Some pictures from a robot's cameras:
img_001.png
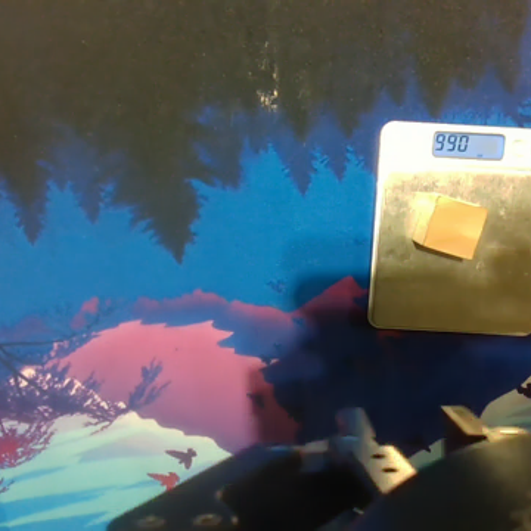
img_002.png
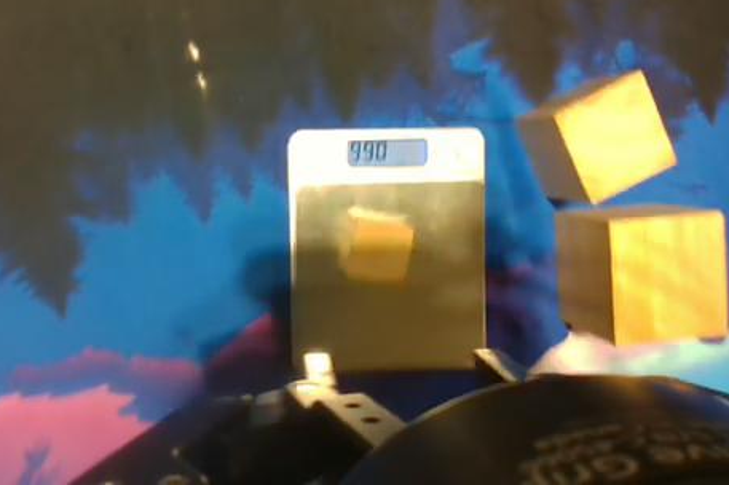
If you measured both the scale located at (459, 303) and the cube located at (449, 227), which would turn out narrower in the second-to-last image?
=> The cube.
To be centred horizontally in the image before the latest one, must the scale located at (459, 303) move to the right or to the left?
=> Left.
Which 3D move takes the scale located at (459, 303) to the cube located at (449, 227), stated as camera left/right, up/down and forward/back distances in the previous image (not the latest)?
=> Left 1.7 centimeters; up 4.4 centimeters; back 4.4 centimeters.
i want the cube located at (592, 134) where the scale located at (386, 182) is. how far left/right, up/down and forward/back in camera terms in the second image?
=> Left 9.5 centimeters; down 2.2 centimeters; forward 3.1 centimeters.
